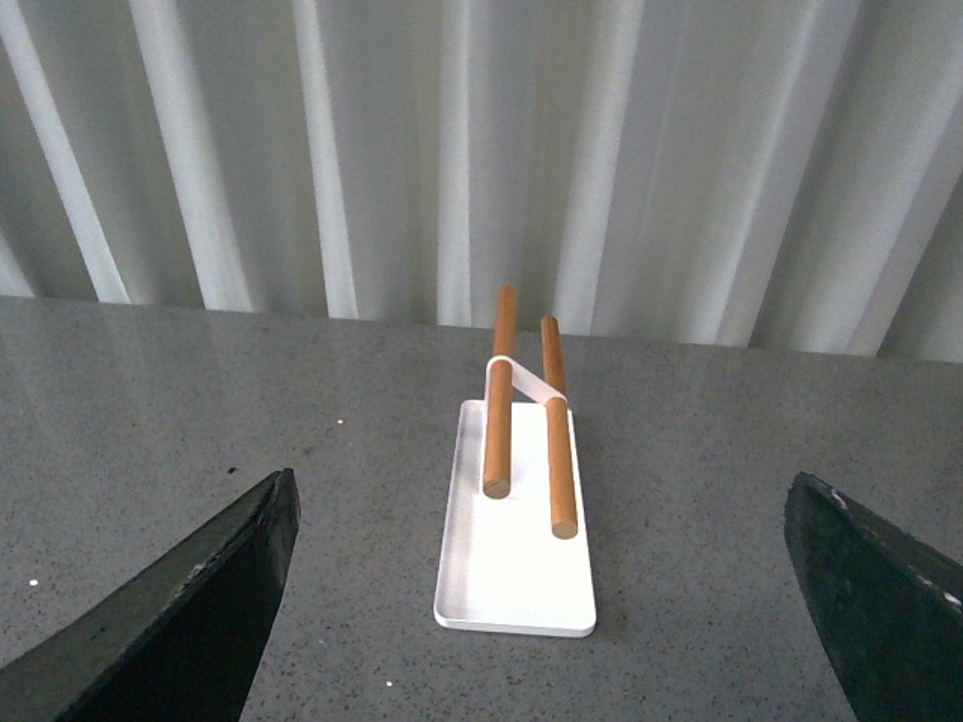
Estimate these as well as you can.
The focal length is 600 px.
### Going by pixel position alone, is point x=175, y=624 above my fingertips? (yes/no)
no

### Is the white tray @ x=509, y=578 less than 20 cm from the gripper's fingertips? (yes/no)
no

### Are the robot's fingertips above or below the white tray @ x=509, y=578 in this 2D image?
above

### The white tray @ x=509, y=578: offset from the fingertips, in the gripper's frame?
right by 1.1 cm; down by 26.5 cm; forward by 21.1 cm

